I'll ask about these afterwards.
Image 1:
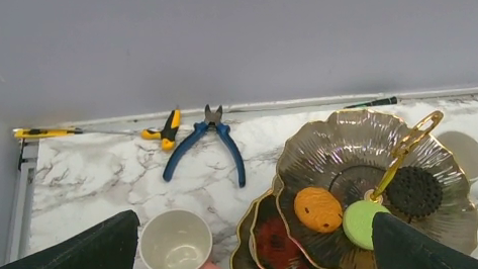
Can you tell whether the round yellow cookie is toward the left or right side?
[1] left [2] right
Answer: [2]
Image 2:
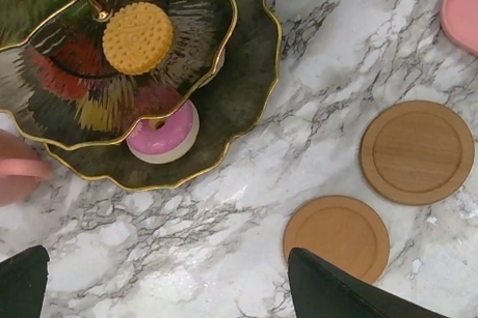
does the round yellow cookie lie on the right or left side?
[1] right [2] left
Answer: [2]
